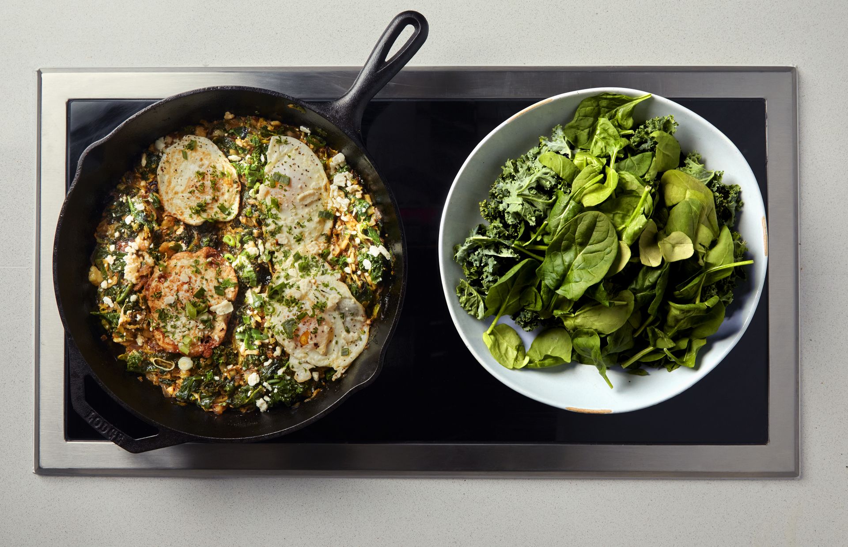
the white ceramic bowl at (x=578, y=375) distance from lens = 20.4in
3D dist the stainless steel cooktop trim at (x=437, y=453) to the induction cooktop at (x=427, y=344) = 4.1in
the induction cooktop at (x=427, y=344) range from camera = 22.4in
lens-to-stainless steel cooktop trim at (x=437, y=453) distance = 22.5in
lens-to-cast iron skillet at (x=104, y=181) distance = 21.6in
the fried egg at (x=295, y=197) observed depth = 21.5in
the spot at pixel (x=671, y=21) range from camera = 23.3in
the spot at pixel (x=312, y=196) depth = 21.6in
